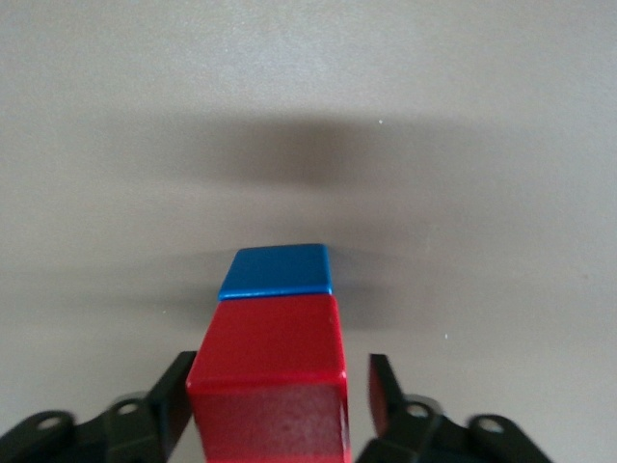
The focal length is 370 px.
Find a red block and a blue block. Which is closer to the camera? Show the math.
Red block: at (275, 358), depth ≈ 12.1 cm
Blue block: at (278, 271), depth ≈ 17.6 cm
Compare the depths: 12.1 < 17.6
Closer: red block
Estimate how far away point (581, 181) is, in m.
0.194
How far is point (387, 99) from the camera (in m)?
0.178
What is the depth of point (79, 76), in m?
0.173
